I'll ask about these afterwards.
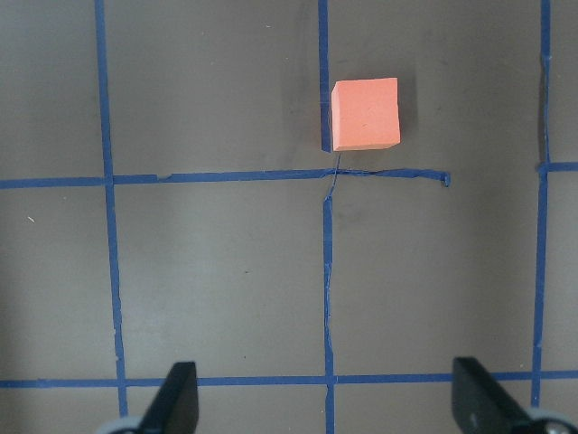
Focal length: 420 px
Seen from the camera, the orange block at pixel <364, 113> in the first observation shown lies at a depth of 400 millimeters.
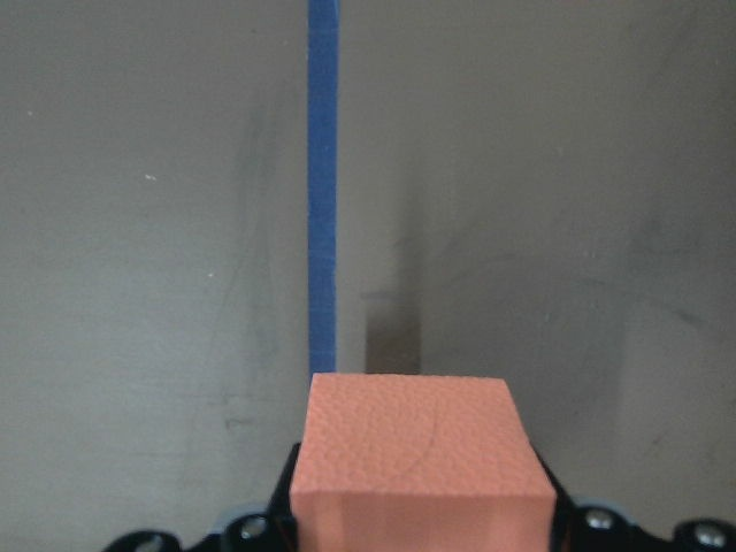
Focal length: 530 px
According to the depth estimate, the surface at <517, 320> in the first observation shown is 475 millimeters from the camera.
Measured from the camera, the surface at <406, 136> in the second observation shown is 180 millimeters away.
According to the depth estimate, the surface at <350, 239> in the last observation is 188 millimeters from the camera.
